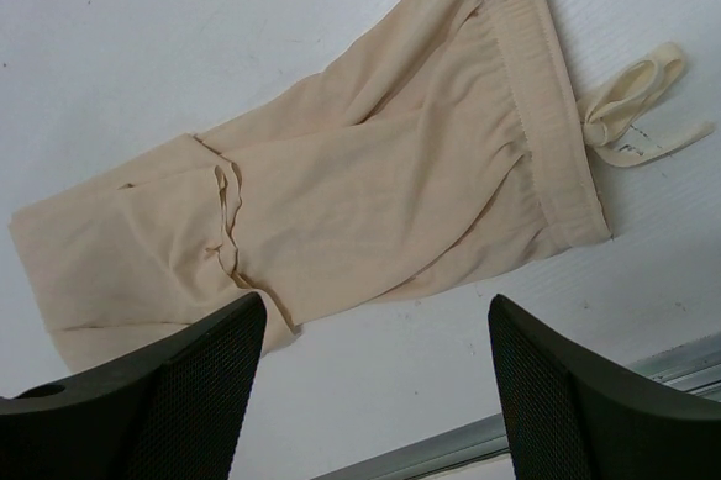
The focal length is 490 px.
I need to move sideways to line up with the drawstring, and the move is 12.8 centimeters right.
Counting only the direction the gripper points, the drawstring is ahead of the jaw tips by 15.3 centimeters.
